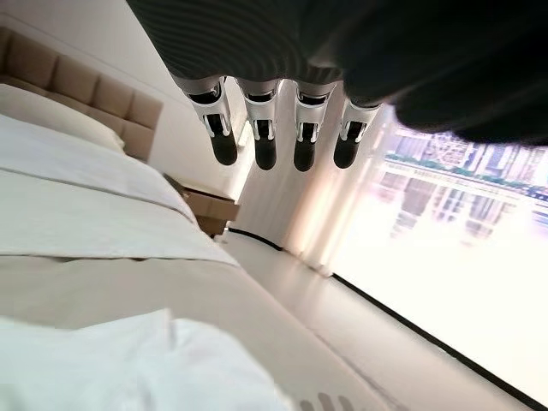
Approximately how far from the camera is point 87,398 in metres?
0.17

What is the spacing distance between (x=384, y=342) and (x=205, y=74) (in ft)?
5.63

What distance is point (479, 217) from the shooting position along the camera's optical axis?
5.269 feet

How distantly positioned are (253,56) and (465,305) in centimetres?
200.7

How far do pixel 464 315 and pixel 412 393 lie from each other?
0.74 metres

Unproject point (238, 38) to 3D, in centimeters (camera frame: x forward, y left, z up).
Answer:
(6.8, 1.1, 4.7)

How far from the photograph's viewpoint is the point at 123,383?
0.640 feet

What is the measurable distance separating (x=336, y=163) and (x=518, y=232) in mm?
1847

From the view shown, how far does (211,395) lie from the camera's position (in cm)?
21.5

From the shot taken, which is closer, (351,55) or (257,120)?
(351,55)

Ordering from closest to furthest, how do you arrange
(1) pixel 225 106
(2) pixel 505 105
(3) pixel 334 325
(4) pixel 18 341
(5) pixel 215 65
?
(2) pixel 505 105 < (5) pixel 215 65 < (1) pixel 225 106 < (4) pixel 18 341 < (3) pixel 334 325

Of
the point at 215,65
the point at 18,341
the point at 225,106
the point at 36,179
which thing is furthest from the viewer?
the point at 36,179

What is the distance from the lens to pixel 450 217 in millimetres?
1698

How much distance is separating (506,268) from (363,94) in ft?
6.42

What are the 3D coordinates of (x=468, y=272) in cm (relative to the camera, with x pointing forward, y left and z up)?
(162.8, -114.6, -31.3)

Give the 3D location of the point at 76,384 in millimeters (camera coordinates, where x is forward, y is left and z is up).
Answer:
(180, 138, -110)

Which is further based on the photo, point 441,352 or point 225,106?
point 441,352

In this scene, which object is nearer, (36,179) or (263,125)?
(263,125)

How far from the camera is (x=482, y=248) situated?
1590 millimetres

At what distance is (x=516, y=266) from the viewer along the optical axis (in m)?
1.49

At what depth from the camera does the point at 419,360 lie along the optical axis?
1.45 meters

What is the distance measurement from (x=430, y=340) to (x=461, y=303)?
12.46 inches

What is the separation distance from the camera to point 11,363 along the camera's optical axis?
0.18 meters
